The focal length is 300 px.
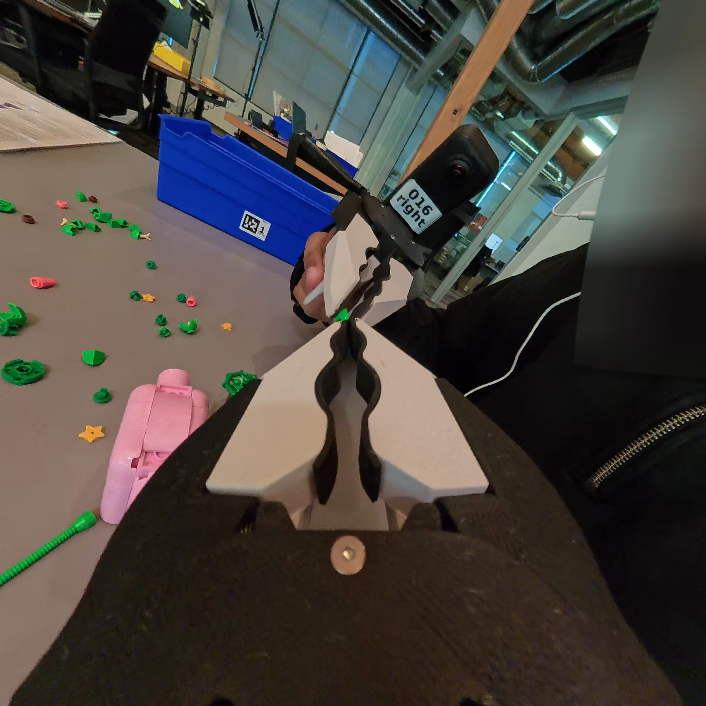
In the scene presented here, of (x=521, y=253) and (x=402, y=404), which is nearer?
(x=402, y=404)

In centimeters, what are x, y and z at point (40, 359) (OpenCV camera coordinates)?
(-18.5, 0.4, 17.5)

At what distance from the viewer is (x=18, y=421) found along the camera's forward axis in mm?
147

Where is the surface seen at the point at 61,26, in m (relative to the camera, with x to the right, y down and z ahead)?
(-1.611, -1.807, 1.640)

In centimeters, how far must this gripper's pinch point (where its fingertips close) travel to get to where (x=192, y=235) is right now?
35.6

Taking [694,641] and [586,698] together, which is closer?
[586,698]

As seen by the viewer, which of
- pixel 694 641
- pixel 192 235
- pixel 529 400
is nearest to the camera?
pixel 694 641

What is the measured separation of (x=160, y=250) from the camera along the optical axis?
12.99 inches

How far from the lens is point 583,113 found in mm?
2958

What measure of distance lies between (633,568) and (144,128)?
285.5 centimetres

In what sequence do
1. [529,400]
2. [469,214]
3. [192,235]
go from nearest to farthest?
[529,400], [192,235], [469,214]

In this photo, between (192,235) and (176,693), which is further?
(192,235)

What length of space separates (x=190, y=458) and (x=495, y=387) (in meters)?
0.299

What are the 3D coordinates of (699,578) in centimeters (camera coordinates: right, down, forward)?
(16.3, 10.6, 14.0)

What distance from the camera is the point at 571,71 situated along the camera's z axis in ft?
10.126

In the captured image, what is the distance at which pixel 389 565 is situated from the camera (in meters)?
0.049

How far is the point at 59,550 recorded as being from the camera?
122mm

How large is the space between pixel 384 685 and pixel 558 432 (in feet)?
0.807

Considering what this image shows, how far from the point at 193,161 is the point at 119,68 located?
205.6cm

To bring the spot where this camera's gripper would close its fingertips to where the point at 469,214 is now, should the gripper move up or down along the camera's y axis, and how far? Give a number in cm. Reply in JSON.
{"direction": "up", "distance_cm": 82.3}

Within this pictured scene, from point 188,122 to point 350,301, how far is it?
0.479 meters

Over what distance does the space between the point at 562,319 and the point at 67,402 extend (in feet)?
1.239

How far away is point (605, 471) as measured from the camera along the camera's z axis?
0.196 m

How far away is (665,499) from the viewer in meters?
0.167

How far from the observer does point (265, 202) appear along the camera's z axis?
16.96 inches

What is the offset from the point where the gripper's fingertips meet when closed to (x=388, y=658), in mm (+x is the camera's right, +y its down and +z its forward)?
(5, 56, -113)

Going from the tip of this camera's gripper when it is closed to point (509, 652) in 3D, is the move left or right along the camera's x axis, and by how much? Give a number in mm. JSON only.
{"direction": "right", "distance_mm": 21}
